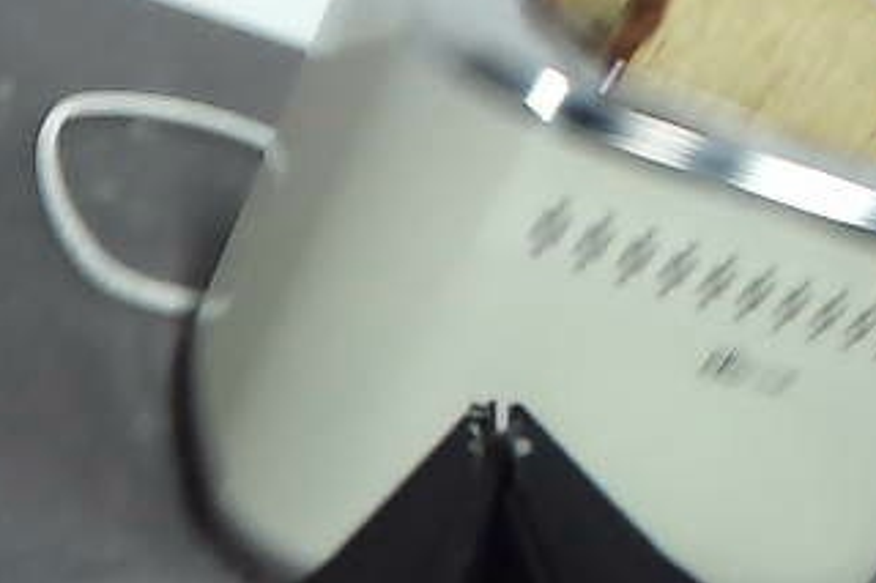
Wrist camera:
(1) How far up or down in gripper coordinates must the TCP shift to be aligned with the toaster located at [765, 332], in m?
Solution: It's 0.089 m down in the gripper's frame.
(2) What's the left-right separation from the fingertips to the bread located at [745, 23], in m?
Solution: It comes to 0.081 m right.
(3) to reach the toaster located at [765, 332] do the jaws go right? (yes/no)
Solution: yes
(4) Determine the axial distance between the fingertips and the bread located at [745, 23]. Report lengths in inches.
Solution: 11.3 in along the approach axis.
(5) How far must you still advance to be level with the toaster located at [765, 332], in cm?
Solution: It's 20.4 cm.
